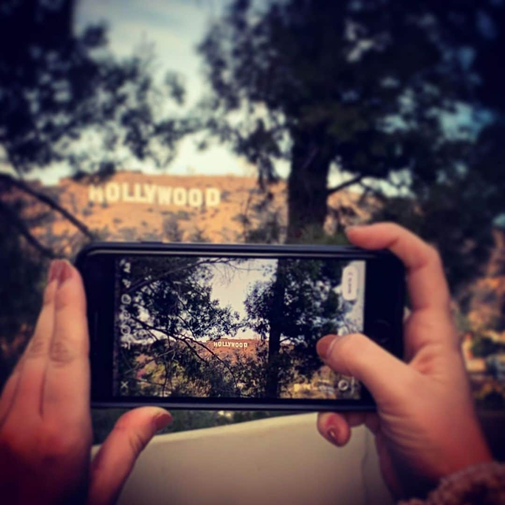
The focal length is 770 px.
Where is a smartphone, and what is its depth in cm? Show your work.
Pixel: (233, 323)
Opposite edges: (89, 326), (402, 318)
Size in the image = sqrt((402 - 89)^2 + (326 - 318)^2) = 313 px
True size: about 13.2 cm
Depth = focal length * true size / size in the image = 770 * 13.2 / 313 = 32.5 cm
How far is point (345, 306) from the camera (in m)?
0.33
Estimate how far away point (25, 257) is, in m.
0.38
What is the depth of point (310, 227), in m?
0.38
